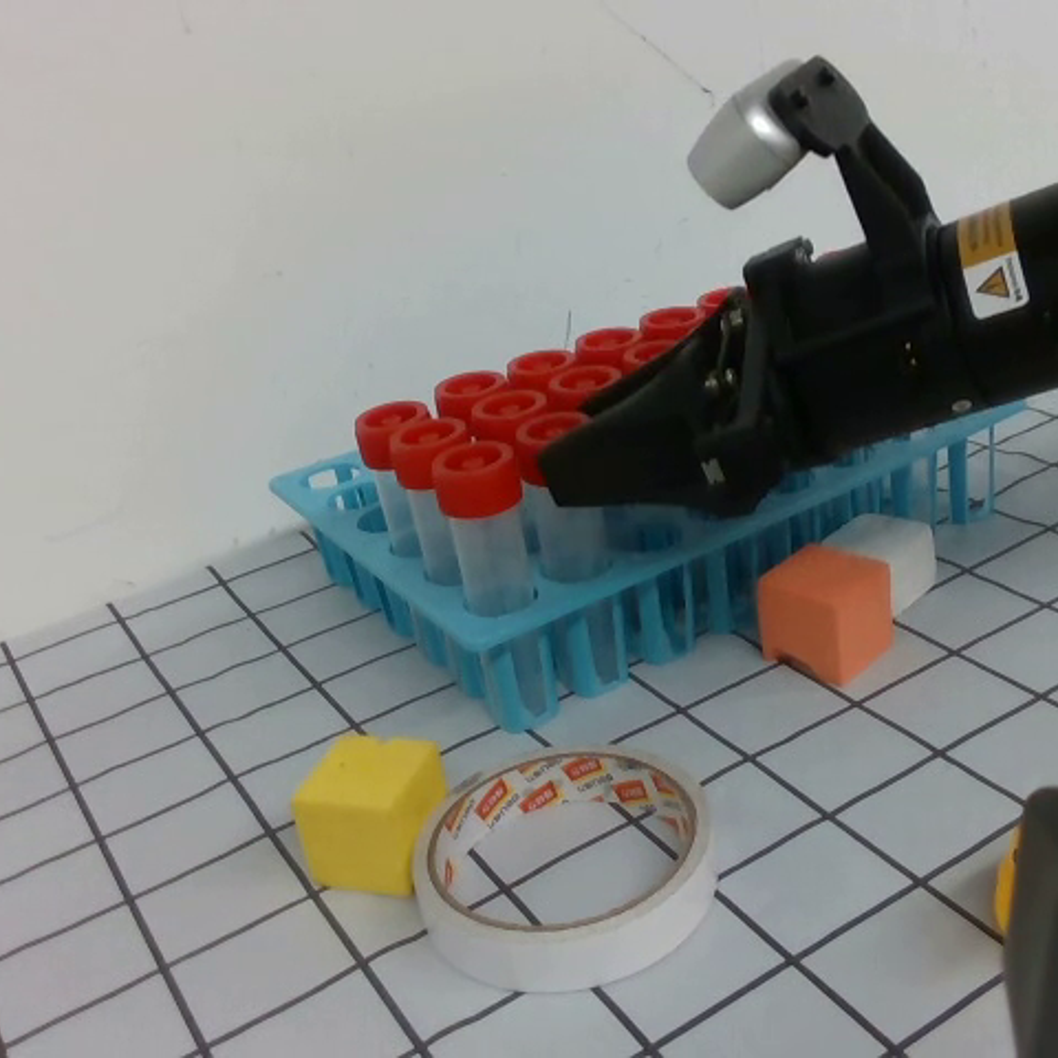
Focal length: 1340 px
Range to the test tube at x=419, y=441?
The test tube at x=419, y=441 sits about 48.7 cm away.
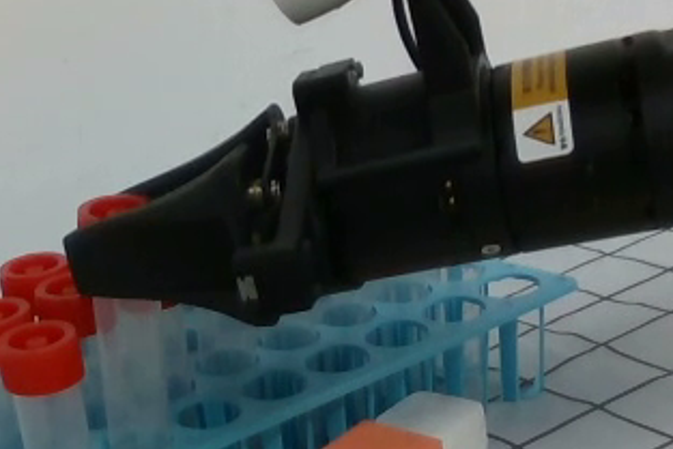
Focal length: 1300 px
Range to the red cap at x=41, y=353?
The red cap at x=41, y=353 sits about 44.5 cm away.
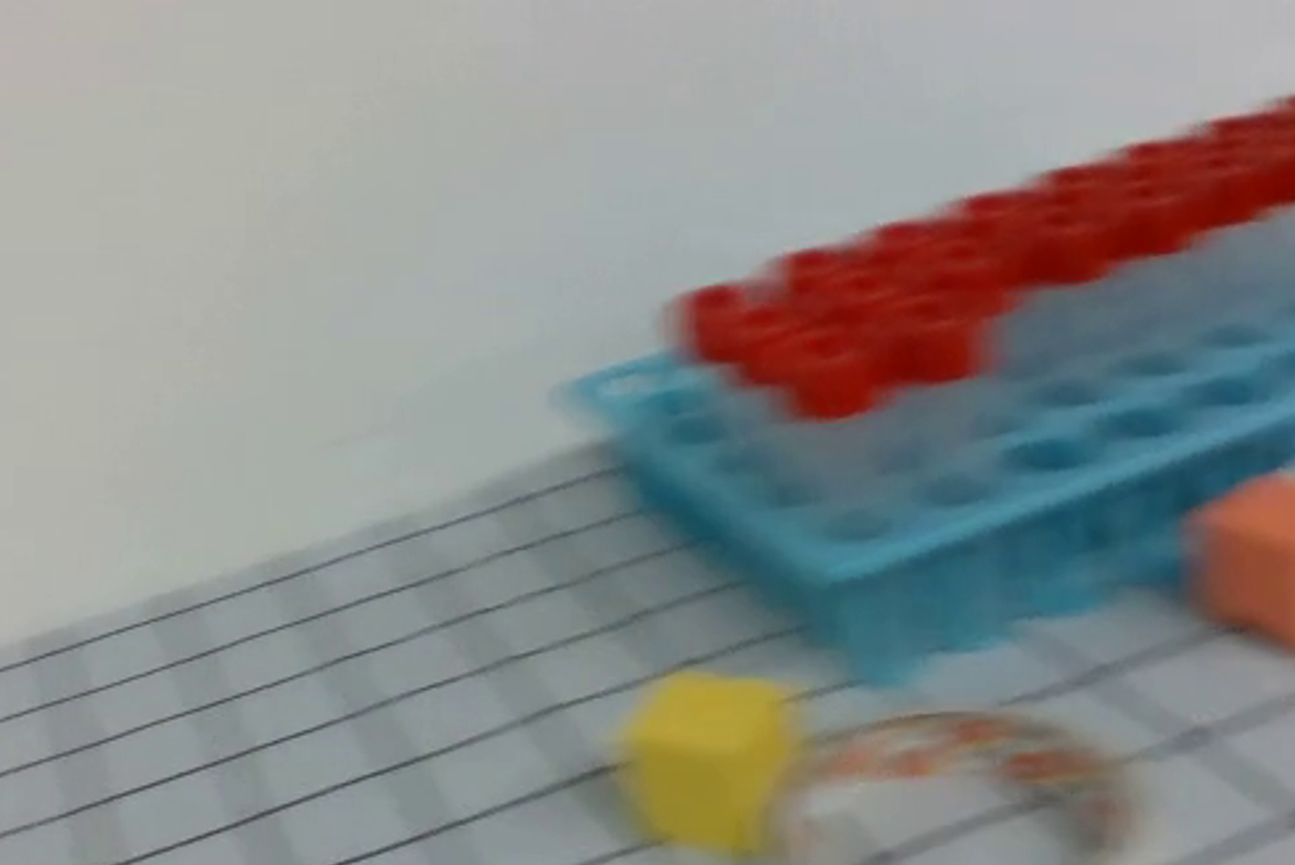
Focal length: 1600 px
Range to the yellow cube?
The yellow cube sits about 41.8 cm away.
